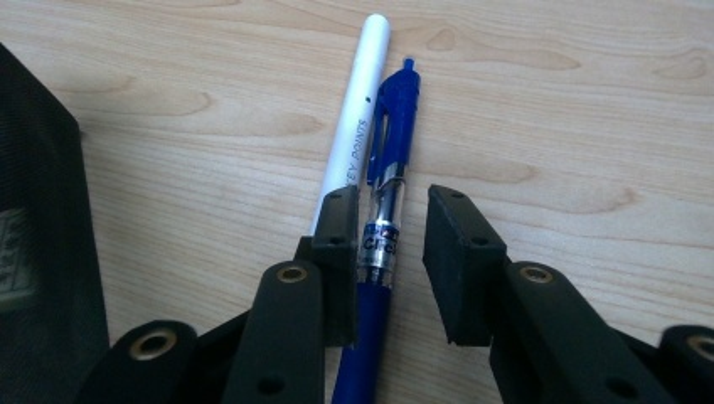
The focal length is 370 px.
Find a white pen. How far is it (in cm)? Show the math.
Pixel: (359, 110)
Opposite edges: (338, 122), (369, 130)
Span in the image = sqrt((369 - 338)**2 + (130 - 122)**2) = 32 px
Actual span ~ 1.2 cm
Depth = focal length * actual span / span in the image = 370 * 1.2 / 32 = 13.9 cm
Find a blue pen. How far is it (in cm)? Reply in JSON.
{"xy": [384, 206], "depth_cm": 12.1}
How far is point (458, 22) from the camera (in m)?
0.169
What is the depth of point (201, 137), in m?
0.150
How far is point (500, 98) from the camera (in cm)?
14.9
